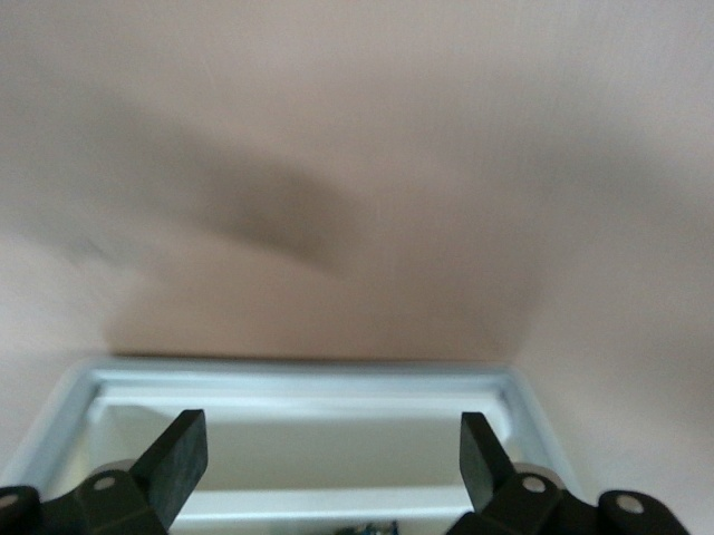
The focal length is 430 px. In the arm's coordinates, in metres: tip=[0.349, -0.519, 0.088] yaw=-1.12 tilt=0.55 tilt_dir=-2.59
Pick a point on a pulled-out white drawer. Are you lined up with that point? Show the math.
Pulled-out white drawer: pixel (300, 376)
Going straight down, the gripper lands at: (330, 277)
Gap right in the picture ≈ -0.023 m
Gap up in the picture ≈ -0.070 m
Picture right, in the arm's axes = (cos(yaw), sin(yaw)) = (cos(-1.12), sin(-1.12)) = (0.436, -0.900)
Picture up, in the arm's axes = (-sin(yaw), cos(yaw)) = (0.900, 0.436)
Move = gap right × picture right + gap up × picture up = -0.023 × (0.436, -0.900) + (-0.070) × (0.900, 0.436) = (-0.073, -0.010) m
New position = tip + move = (0.349, -0.519) + (-0.073, -0.010) = (0.276, -0.529) m
Distance to move = √((-0.073)² + (-0.010)²) = 0.074 m
Lined up (within 0.02 m)? 0.074 ≥ 0.02, so no
